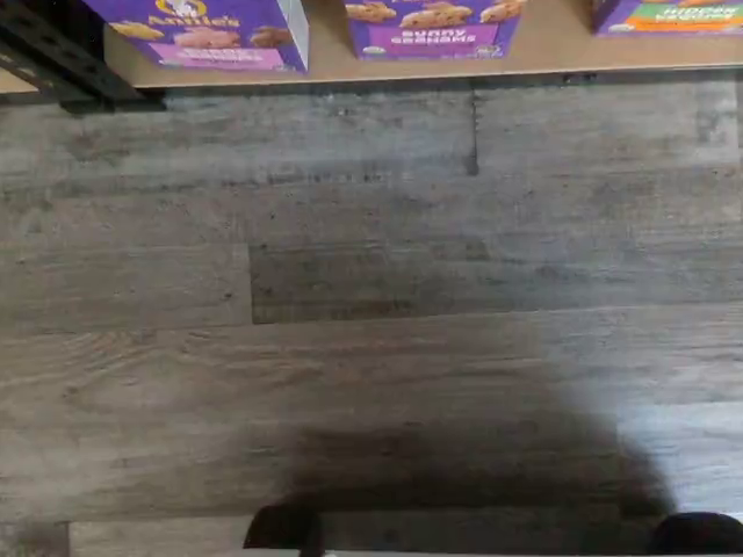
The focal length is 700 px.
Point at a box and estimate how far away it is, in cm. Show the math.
Pixel: (390, 29)
Opposite edges: (351, 29), (514, 29)
Size in the image = 514 - 351 = 163 px
Actual size: about 13.5 cm
Depth = focal length * actual size / size in the image = 700 * 13.5 / 163 = 58.0 cm
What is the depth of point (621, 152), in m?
0.714
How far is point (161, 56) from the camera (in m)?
0.611
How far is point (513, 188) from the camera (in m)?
0.717
